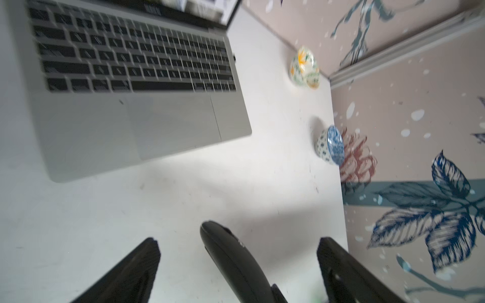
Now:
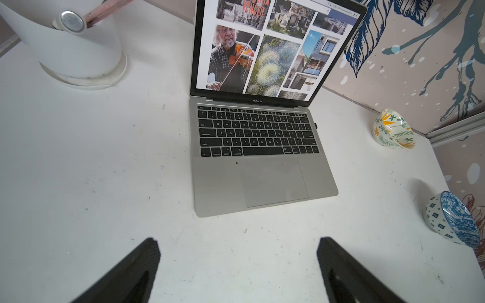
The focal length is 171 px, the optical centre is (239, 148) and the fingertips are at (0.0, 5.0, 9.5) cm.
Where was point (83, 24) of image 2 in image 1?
out of view
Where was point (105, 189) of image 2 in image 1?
out of view
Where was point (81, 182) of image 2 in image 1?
out of view
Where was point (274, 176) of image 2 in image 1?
[181, 118]
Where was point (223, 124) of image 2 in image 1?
[91, 41]
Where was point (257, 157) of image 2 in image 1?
[156, 95]
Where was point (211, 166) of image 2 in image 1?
[71, 105]
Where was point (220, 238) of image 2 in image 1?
[101, 201]
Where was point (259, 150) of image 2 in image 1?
[157, 85]
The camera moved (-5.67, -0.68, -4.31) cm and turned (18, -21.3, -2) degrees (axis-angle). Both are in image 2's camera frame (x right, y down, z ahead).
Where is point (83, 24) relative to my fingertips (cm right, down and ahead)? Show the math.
Match in image 1: out of view, so can't triangulate
Depth by eye ≈ 16.1 cm
Right of the camera ≈ -14.7 cm
Down from the camera ≈ -11.0 cm
From the fingertips = (right, down, depth) - fingertips = (-14.7, -11.0, 16.1) - (0.0, 5.0, 9.5) = (-14.7, -16.0, 6.6) cm
Would the fingertips close on that exact spot? no
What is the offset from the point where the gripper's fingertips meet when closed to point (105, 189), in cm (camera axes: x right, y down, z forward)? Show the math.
Match in image 1: out of view, so can't triangulate
Depth by eye ≈ 24.2 cm
Right of the camera ≈ -19.0 cm
Down from the camera ≈ 5.6 cm
From the fingertips = (right, down, depth) - fingertips = (-19.0, 5.6, 24.2) - (0.0, 5.0, 9.5) = (-19.0, 0.6, 14.7) cm
Would the fingertips close on that exact spot? no
